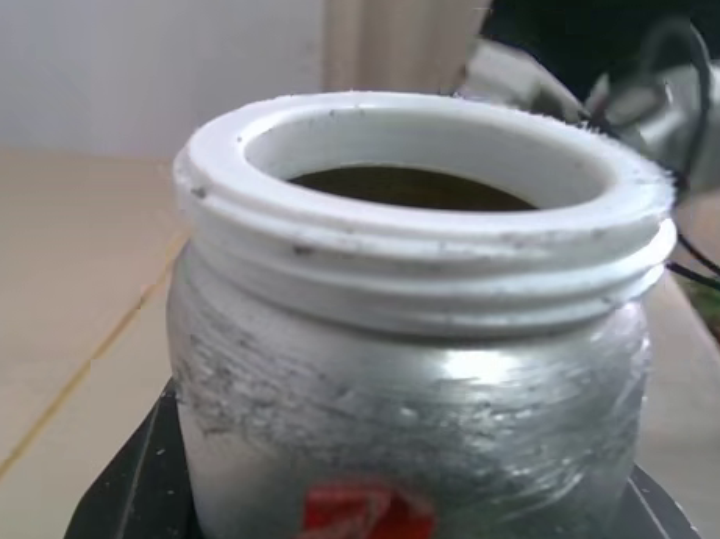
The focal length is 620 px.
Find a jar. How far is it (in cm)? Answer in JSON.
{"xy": [288, 327], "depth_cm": 5.4}
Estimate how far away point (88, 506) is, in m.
0.063
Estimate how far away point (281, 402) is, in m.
0.055
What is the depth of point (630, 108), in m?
0.271
